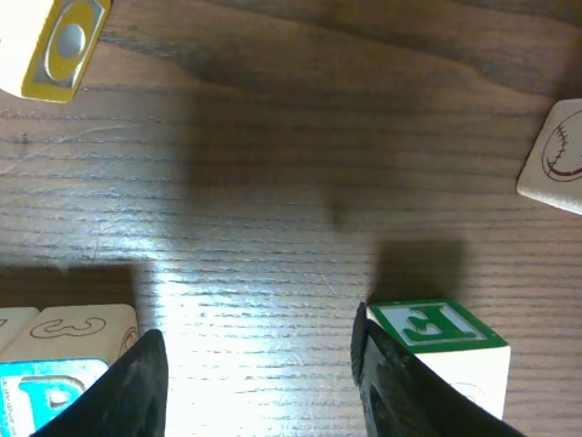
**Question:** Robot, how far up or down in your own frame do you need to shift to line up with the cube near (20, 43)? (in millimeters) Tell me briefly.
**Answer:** Offset is 70 mm up.

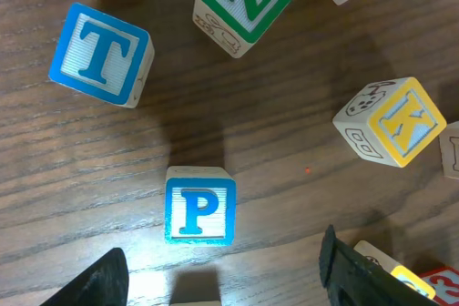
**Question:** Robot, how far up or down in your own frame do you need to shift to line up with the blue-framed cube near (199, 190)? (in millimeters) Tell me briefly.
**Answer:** Offset is 10 mm up.

